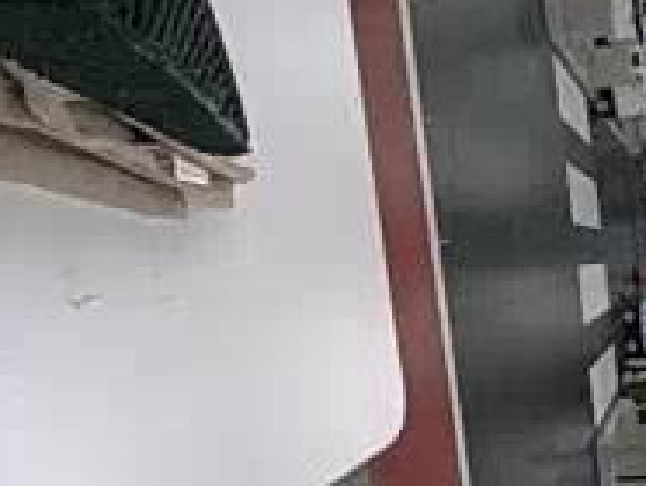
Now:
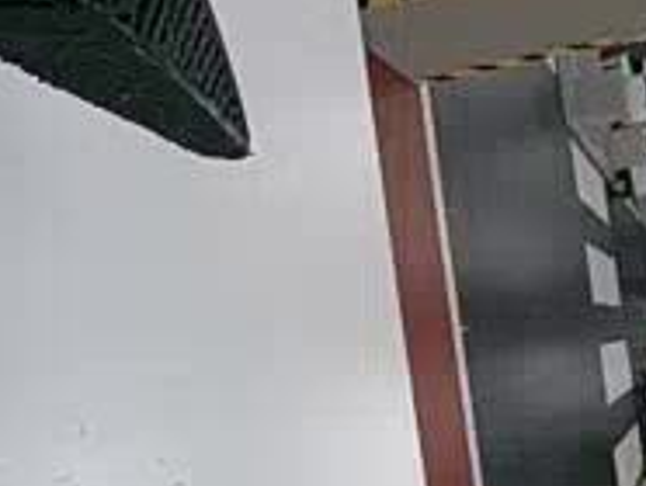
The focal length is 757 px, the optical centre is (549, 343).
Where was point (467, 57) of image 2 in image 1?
out of view
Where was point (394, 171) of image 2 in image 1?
[370, 77]
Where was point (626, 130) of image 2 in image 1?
[611, 47]
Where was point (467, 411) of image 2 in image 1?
[443, 323]
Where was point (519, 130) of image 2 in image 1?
[500, 41]
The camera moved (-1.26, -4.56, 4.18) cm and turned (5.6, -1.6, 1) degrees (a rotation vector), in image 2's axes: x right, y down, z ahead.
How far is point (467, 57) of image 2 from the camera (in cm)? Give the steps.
In image 1: out of view, so can't triangulate
Estimated depth ≈ 279.2 cm
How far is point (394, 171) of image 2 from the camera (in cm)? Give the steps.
In image 1: (370, 77)
Lens distortion: small
Corrected for the turn = (370, 77) rotated by (-5.6, 1.6, -1) degrees = (393, 162)
Disparity in y = 162 − 171 = -9 px, too small to triangulate
Estimated depth ≈ 279.8 cm
